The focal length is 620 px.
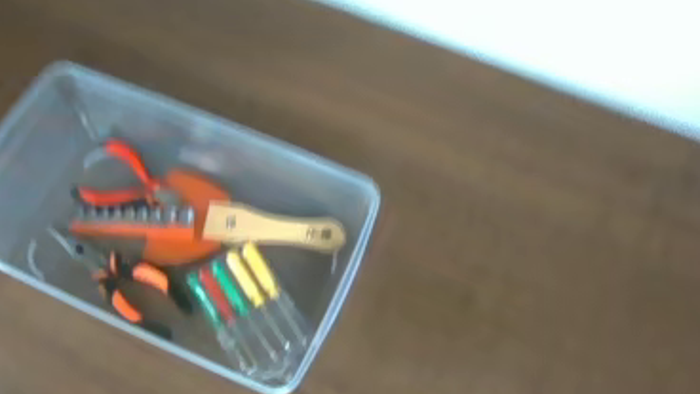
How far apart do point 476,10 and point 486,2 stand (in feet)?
0.044

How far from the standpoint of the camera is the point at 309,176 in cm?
52.9

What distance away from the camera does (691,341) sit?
0.569m

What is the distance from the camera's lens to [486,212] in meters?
0.611

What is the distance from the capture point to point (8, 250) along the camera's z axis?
541 mm

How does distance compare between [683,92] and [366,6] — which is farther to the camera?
[366,6]

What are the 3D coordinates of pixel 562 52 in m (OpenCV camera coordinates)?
(0.210, -0.144, 0.656)

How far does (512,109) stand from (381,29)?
0.167m

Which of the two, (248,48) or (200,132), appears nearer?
(200,132)

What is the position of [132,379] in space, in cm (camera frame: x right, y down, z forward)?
(-18.9, 15.9, 51.0)

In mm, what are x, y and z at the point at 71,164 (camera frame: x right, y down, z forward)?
(-276, -33, 585)

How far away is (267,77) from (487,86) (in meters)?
0.233

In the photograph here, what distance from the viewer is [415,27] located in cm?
70.5

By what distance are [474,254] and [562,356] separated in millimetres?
116

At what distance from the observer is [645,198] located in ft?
2.070

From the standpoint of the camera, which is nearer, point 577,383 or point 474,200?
point 577,383

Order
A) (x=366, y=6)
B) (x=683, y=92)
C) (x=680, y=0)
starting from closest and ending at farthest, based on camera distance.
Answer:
(x=680, y=0)
(x=683, y=92)
(x=366, y=6)

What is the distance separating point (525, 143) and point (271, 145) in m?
0.277

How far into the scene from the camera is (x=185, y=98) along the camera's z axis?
0.645m

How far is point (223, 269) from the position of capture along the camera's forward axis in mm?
545

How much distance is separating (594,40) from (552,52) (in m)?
0.043

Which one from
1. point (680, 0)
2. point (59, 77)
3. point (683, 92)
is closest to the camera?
point (59, 77)

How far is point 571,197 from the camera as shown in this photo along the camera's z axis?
62.6 cm
